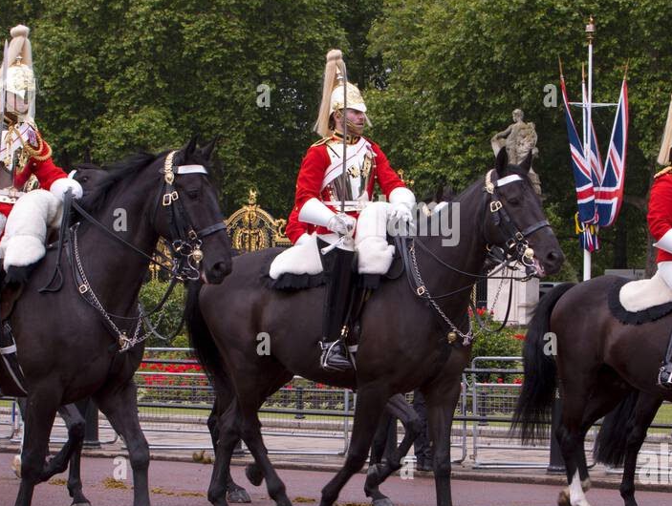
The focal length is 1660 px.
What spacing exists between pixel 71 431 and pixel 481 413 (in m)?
8.80

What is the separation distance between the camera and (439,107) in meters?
48.4

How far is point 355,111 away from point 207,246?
10.3ft

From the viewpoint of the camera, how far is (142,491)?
33.6ft

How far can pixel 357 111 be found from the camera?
13.1 meters

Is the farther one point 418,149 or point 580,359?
point 418,149

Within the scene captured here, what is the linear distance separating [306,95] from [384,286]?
41.2m

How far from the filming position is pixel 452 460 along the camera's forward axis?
786 inches

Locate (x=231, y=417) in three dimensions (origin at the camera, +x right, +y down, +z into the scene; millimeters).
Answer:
(-846, 1341, 13517)

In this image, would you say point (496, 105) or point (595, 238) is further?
point (496, 105)

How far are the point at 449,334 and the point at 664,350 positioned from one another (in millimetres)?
2277

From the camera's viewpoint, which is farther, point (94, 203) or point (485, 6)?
point (485, 6)

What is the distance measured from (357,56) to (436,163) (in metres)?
12.9

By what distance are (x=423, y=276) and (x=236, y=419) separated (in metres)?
2.35

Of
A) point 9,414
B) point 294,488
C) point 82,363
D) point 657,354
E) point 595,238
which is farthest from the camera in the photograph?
point 595,238

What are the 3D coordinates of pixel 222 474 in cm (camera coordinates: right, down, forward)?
(-90, 175, 1311)

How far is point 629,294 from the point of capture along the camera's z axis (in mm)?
13678

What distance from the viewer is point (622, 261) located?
49919 mm

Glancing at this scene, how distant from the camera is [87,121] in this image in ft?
171

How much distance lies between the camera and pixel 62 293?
34.8 ft

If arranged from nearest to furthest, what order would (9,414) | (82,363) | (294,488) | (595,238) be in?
(82,363) → (294,488) → (9,414) → (595,238)

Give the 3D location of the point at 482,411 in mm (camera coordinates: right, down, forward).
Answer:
(1798, 1958, 20317)

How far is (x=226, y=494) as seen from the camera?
13.0 meters
